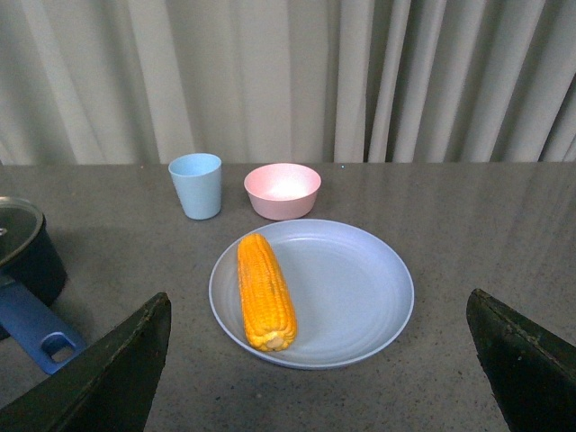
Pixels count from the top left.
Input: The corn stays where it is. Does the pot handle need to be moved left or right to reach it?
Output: Right.
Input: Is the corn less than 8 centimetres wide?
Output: Yes.
